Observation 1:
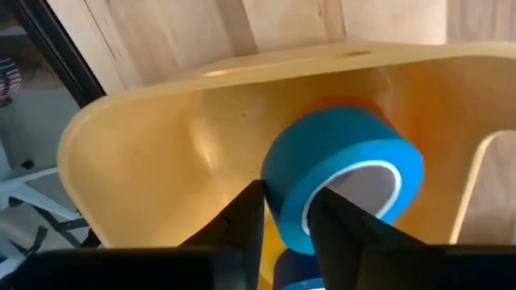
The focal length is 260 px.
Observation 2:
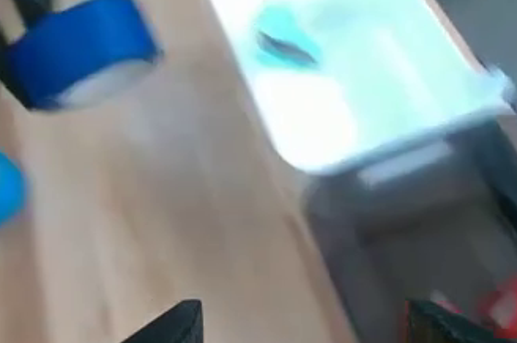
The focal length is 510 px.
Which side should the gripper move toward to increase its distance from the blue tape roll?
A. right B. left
A
